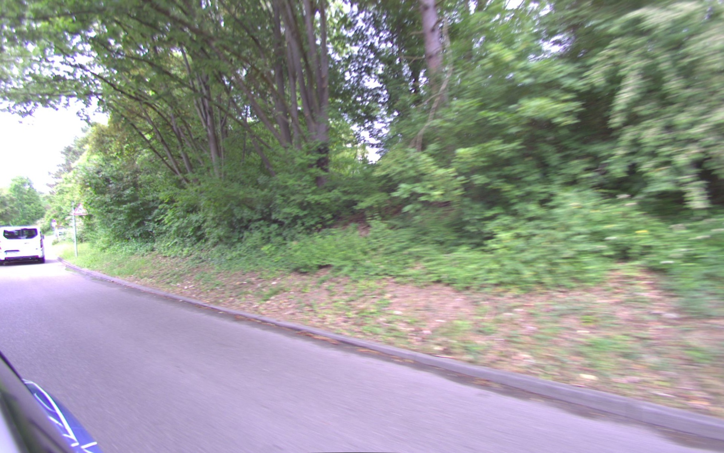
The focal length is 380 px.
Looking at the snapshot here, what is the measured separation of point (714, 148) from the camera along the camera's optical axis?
13.4ft

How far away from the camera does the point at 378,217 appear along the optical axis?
9017mm

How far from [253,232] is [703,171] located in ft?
32.2

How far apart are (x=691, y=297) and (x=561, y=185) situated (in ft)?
6.97

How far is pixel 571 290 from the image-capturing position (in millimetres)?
4624

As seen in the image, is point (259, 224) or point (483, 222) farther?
point (259, 224)

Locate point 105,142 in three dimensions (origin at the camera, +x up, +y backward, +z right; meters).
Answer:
(4.09, -19.28, -12.86)

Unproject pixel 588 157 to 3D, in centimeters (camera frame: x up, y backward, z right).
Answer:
(104, -597, 368)

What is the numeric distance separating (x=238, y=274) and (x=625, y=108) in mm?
7984

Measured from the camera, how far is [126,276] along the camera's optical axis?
12.7 m

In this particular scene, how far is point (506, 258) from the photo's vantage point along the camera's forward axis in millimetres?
5262

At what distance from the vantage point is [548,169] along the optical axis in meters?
6.08

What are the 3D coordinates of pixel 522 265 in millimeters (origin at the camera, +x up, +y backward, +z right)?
(-542, -5150, 2278)

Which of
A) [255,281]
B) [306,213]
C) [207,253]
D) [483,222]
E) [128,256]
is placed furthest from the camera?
[128,256]

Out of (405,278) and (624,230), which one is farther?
(405,278)

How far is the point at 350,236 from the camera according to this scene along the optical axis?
8.40 metres

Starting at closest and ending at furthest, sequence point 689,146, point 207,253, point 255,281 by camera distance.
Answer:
1. point 689,146
2. point 255,281
3. point 207,253

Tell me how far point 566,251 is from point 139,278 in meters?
11.7

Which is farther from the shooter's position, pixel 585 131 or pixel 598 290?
pixel 585 131

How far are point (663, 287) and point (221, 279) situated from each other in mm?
8300

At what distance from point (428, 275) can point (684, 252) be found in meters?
3.08

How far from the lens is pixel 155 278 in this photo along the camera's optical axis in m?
11.4

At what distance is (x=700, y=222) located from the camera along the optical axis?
4.45 metres
